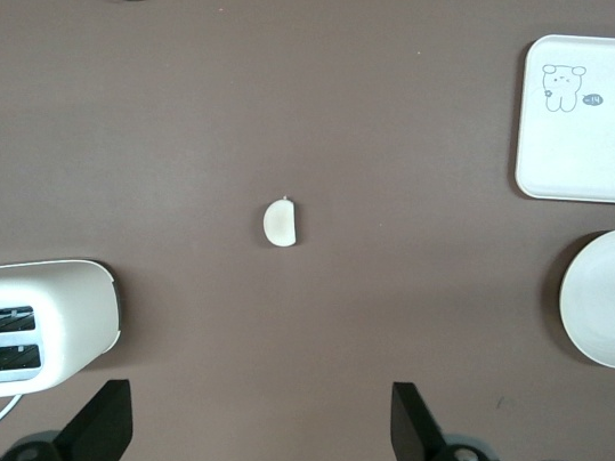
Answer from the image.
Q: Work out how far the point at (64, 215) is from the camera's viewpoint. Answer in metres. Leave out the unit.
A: 0.603
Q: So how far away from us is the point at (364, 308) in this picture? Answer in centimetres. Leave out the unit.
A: 63.1
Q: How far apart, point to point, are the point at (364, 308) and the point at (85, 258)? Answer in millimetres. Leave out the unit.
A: 402
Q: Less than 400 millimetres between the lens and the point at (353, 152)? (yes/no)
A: no
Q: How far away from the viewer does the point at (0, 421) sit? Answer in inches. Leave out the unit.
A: 24.1
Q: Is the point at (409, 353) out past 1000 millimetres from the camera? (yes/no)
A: no
